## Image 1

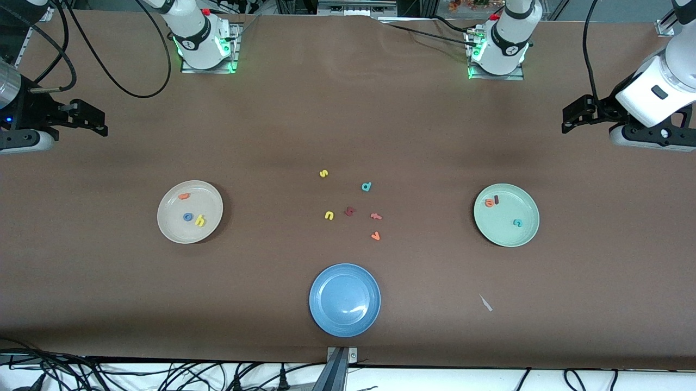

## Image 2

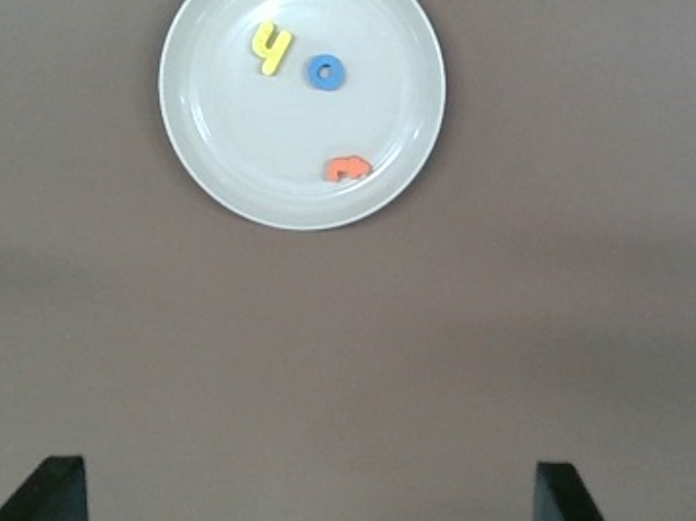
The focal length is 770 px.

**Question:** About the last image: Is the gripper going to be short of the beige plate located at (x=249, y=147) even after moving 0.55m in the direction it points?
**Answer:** No

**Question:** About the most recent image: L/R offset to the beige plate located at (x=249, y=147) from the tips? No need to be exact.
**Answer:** My estimate is 0.07m to the left.

